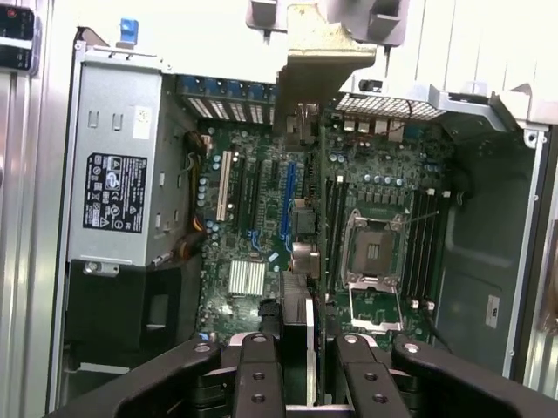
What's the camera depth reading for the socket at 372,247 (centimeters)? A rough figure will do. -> 44 centimeters
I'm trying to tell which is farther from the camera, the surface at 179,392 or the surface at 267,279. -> the surface at 267,279
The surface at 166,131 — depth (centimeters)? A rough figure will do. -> 31 centimeters
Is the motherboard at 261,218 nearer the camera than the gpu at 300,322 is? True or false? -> false
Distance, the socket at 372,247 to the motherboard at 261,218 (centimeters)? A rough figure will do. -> 15 centimeters
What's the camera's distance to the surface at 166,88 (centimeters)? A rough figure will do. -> 30 centimeters
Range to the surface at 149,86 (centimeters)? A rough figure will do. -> 28 centimeters
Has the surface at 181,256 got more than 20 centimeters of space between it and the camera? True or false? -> true
